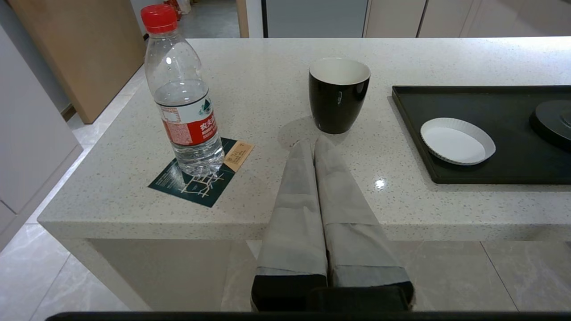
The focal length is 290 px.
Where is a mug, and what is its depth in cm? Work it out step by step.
Pixel: (340, 76)
Edge pixels: (339, 58), (339, 133)
Size in the image = 133 − 58 = 75 px
Real size ≈ 12.3 cm
Distance from the camera = focal length × real size / size in the image = 290 × 12.3 / 75 = 47.6 cm
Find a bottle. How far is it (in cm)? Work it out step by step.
Pixel: (177, 85)
Edge pixels: (153, 98), (205, 82)
Size in the image = √((205 − 153)² + (98 − 82)²) = 54 px
Real size ≈ 5.8 cm
Distance from the camera = focal length × real size / size in the image = 290 × 5.8 / 54 = 31.1 cm
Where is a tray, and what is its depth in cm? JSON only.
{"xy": [528, 162], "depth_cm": 42.1}
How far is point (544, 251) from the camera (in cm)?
122.0
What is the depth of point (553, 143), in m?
0.446
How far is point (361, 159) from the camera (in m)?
0.436
